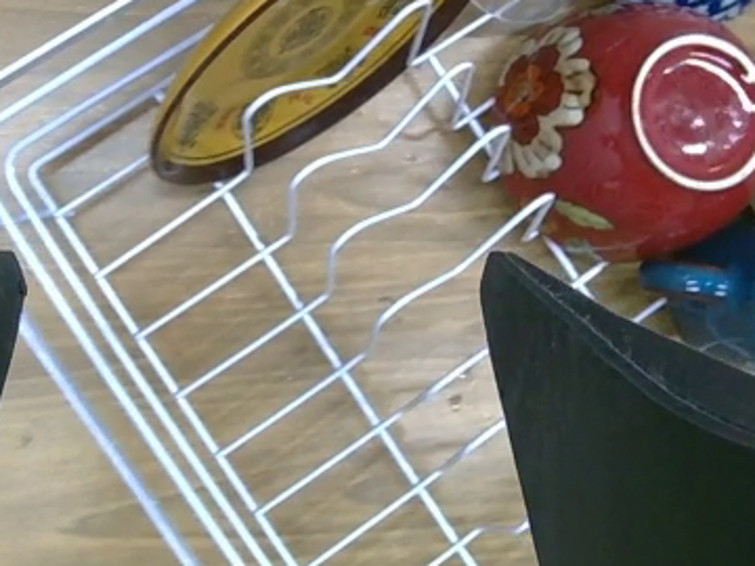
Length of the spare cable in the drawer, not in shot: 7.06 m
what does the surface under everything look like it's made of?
It looks like wood, going by the grain.
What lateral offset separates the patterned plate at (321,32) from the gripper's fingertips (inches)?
right: 0.8in
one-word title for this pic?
Dishes
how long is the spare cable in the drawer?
The spare cable is 7.06 m long.
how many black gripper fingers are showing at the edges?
Two
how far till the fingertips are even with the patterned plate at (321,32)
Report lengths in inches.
6.1in
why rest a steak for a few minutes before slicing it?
Resting helps the meat hold onto its juices when you cut it.
